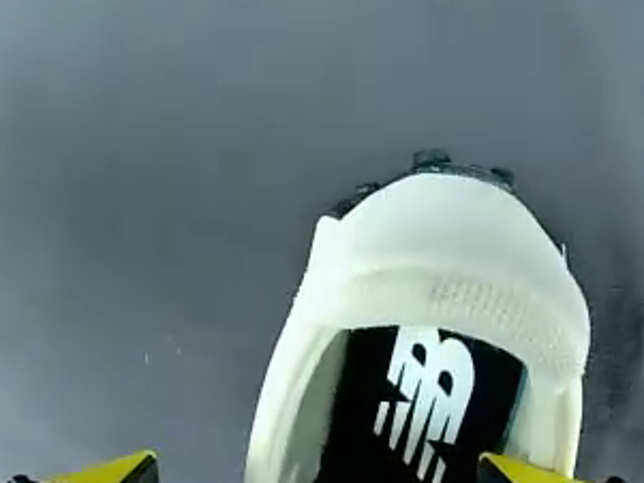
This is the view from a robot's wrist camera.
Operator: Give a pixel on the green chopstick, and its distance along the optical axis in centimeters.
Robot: I don't see the green chopstick anywhere in the frame.
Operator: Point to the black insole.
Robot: column 405, row 479
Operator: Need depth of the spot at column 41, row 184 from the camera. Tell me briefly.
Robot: The depth is 20.9 centimetres.
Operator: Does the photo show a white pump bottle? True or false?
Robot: false
